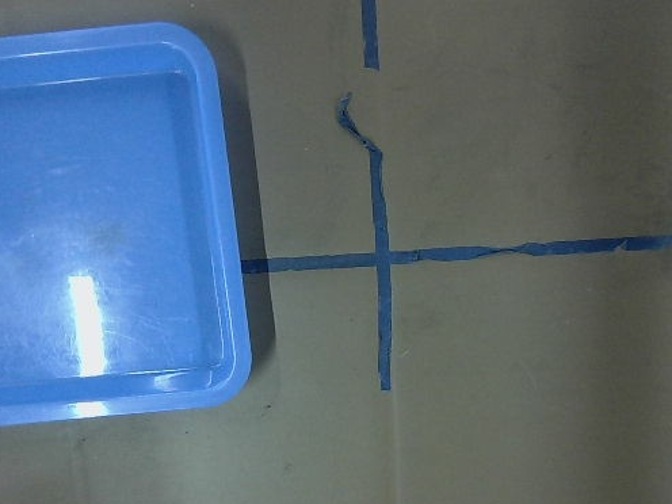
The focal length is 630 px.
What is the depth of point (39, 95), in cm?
44.7
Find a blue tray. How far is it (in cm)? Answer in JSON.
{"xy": [79, 281], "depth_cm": 47.0}
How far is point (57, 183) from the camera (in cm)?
45.8
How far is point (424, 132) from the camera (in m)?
0.45
